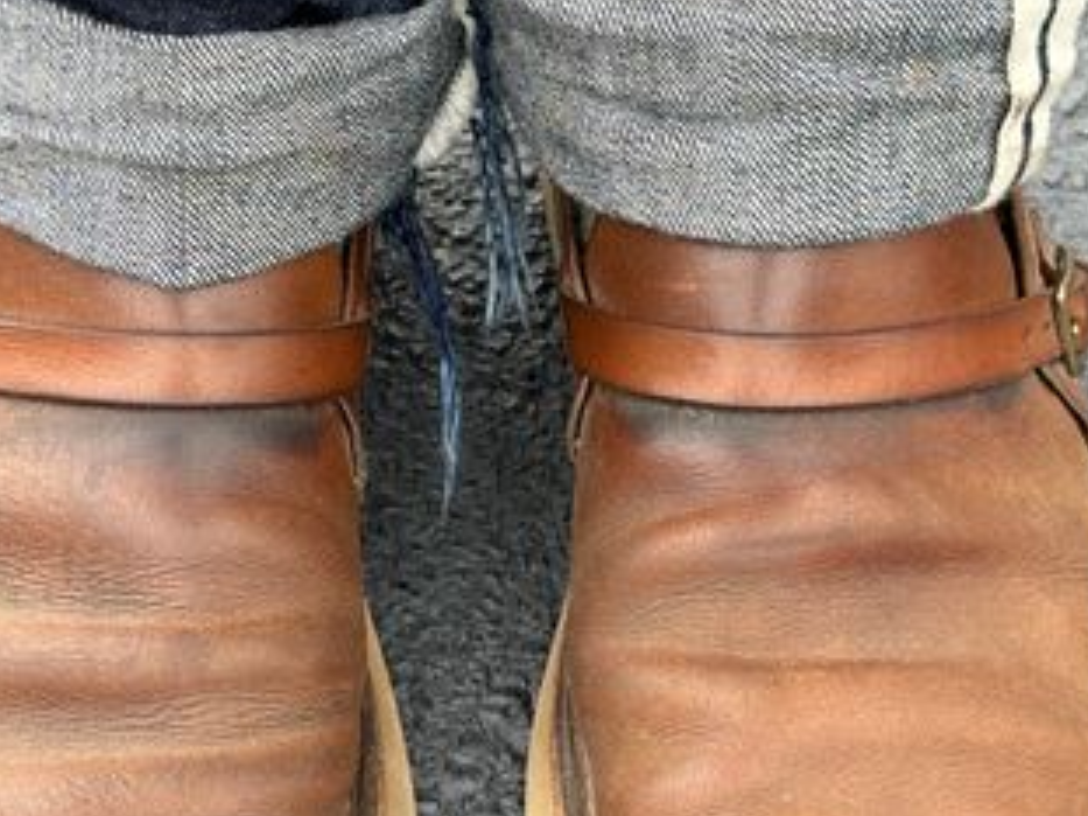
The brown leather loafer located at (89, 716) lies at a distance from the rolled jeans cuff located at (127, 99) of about 106 millimeters.
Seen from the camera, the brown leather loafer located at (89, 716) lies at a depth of 607 millimeters.
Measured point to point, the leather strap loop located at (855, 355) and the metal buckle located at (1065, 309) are 49 millimeters apart.
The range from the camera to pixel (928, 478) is 625 millimeters.
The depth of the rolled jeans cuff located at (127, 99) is 588 millimeters.
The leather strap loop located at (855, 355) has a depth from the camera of 618 millimeters.
